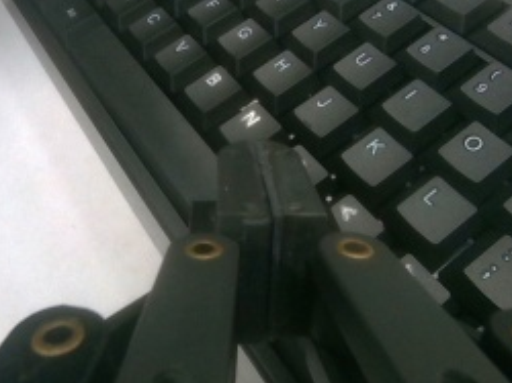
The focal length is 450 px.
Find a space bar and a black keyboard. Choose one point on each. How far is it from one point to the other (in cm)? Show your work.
Space bar: pixel (177, 156), depth: about 12.5 cm
Black keyboard: pixel (252, 19), depth: about 14.7 cm
Gap across the image: about 5.1 cm
Depth gap = 14.7 - 12.5 = 2.2 cm
Straight-line distance = sqrt(gap across the image^2 + depth gap^2) = sqrt(5.1^2 + 2.2^2) = 5.6 cm
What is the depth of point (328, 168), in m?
0.116
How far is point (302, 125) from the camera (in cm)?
12.0
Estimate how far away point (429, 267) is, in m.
0.099
